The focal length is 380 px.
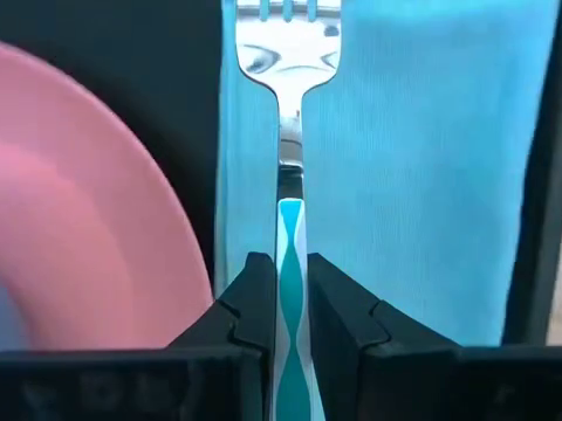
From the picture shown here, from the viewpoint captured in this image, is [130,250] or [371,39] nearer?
[371,39]

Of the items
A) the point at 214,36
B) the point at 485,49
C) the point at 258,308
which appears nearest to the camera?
the point at 258,308

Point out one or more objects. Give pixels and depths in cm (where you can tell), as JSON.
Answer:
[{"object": "teal napkin", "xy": [438, 176], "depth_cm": 14.4}, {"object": "fork", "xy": [287, 176]}]

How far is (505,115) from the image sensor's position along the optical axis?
13.8 cm

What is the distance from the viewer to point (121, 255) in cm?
16.5

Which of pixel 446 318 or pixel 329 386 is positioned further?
pixel 446 318

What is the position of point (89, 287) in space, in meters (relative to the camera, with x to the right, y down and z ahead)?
(-0.089, 0.036, 0.172)

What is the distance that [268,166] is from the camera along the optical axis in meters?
0.149

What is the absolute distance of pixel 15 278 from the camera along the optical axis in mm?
178

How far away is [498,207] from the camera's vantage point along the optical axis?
0.144 metres

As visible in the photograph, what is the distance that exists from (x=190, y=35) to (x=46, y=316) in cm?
14.7

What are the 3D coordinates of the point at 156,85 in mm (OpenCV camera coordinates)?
(-55, -54, 163)

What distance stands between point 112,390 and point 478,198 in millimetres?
143

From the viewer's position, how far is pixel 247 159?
148mm

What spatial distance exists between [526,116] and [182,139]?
0.133 metres

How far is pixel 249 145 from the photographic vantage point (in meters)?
0.148

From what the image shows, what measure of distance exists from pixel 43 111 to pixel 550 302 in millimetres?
220

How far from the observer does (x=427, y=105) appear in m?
0.140
